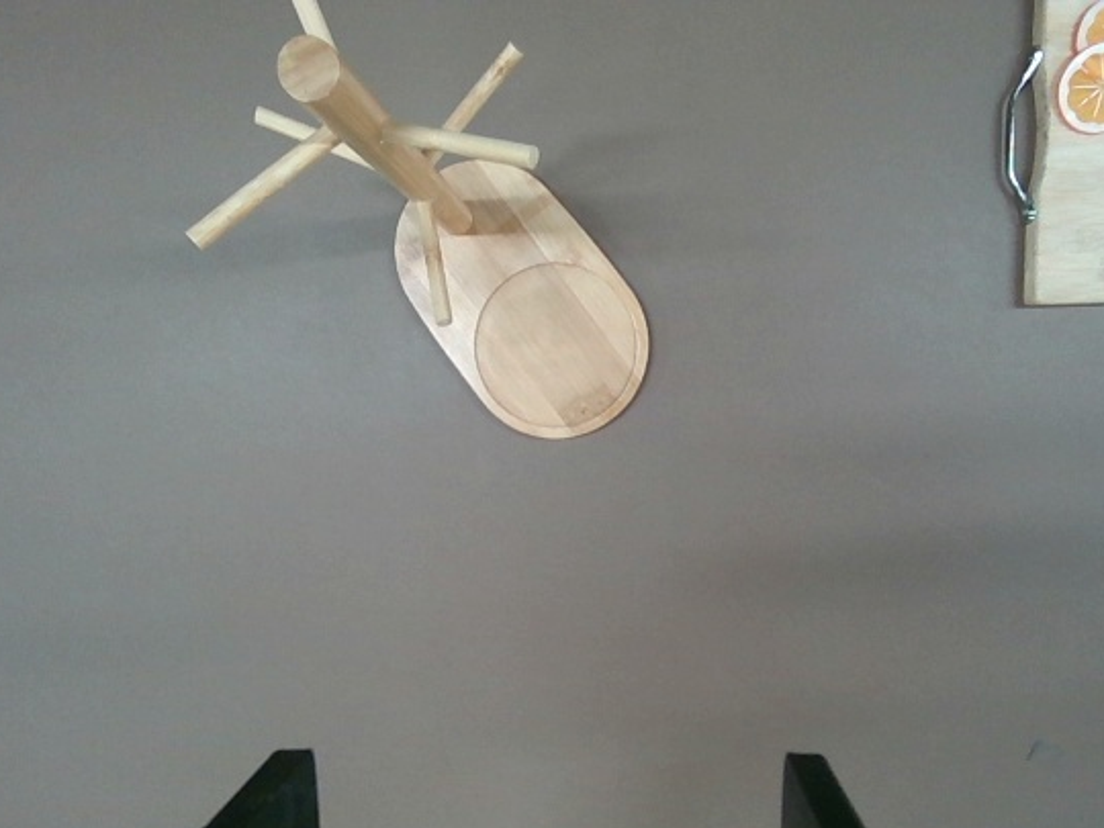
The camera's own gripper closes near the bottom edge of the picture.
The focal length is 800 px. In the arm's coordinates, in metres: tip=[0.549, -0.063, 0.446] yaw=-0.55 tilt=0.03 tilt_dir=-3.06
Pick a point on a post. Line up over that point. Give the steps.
Post: pixel (317, 80)
Spot straight below the gripper: (601, 517)
Error right in the picture ≈ -0.096 m
Error up in the picture ≈ 0.207 m
Picture right, in the arm's axes = (cos(yaw), sin(yaw)) = (cos(-0.55), sin(-0.55)) = (0.853, -0.523)
Picture up, in the arm's axes = (-sin(yaw), cos(yaw)) = (0.523, 0.853)
Move = error right × picture right + error up × picture up = -0.096 × (0.853, -0.523) + 0.207 × (0.523, 0.853) = (0.026, 0.227) m
Goal = tip + move = (0.549, -0.063) + (0.026, 0.227) = (0.575, 0.164) m
Length of the move = √(0.026² + 0.227²) = 0.228 m
Already lined up (within 0.02 m)? 0.228 ≥ 0.02, so no
